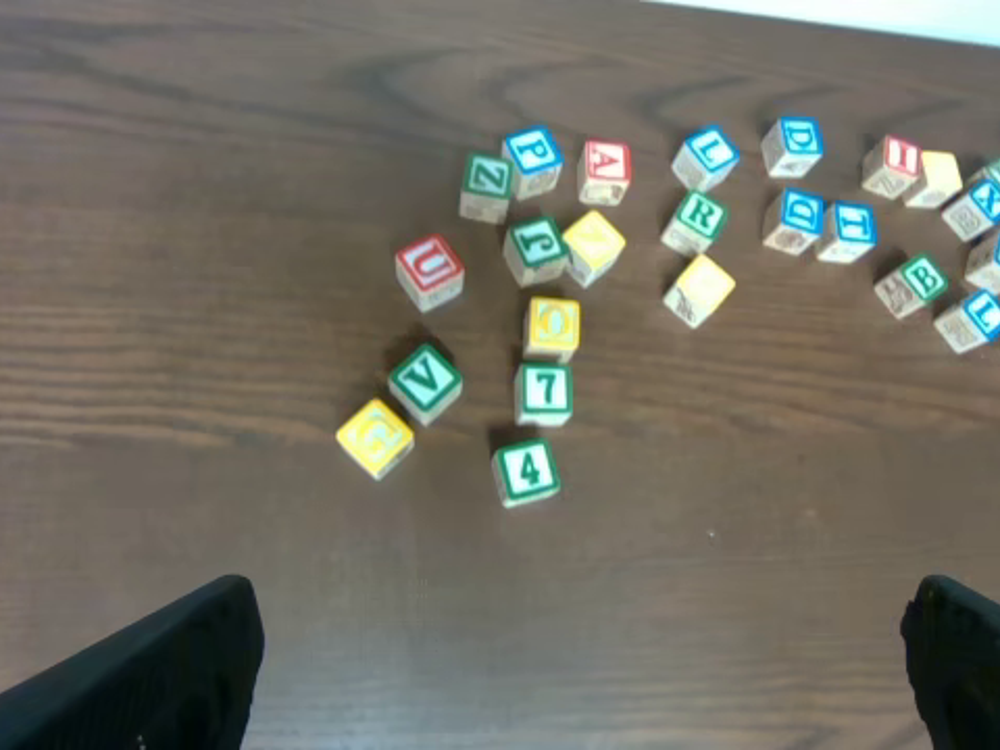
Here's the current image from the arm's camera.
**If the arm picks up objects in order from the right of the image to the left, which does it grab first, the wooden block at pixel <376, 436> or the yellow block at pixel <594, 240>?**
the yellow block

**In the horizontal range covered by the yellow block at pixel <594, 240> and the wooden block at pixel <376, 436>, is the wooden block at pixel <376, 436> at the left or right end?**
left

